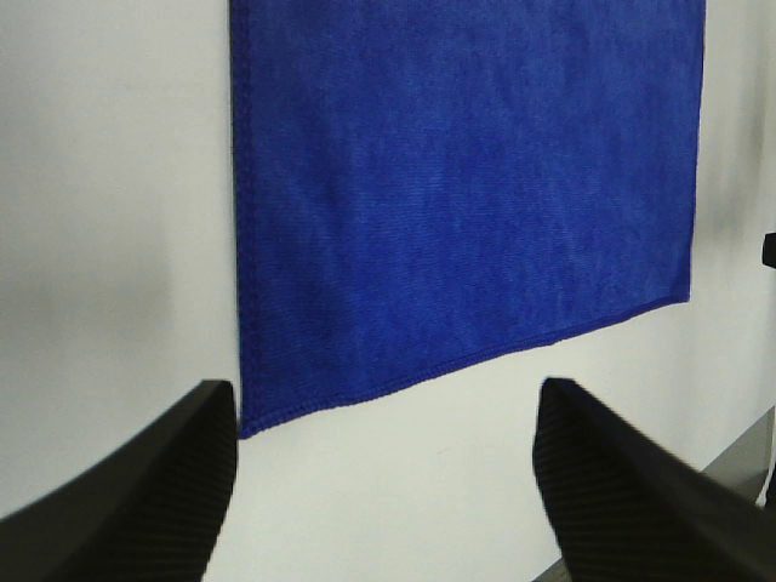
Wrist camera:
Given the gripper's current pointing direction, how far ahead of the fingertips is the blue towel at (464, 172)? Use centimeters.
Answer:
11.5
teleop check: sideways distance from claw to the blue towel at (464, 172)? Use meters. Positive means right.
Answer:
0.031
